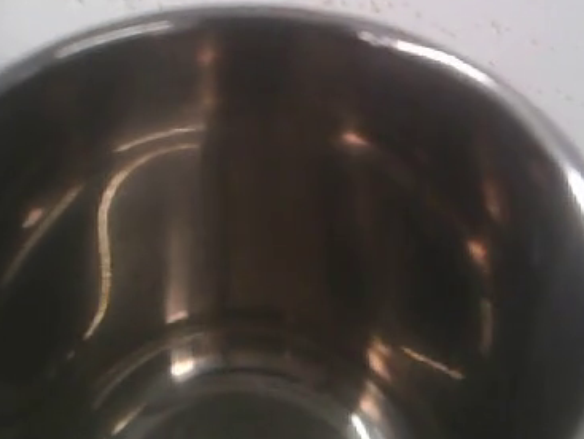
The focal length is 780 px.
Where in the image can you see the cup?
(231, 315)

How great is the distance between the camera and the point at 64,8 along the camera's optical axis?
0.272 m

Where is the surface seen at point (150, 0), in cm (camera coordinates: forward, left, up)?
(28.2, 5.2, 8.1)

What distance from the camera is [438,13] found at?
0.990ft

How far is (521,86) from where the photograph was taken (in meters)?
0.278

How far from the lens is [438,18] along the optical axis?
0.300m

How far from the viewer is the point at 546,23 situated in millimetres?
307

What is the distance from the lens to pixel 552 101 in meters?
0.275

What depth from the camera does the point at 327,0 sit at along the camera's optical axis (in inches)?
11.73

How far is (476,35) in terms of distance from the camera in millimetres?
295
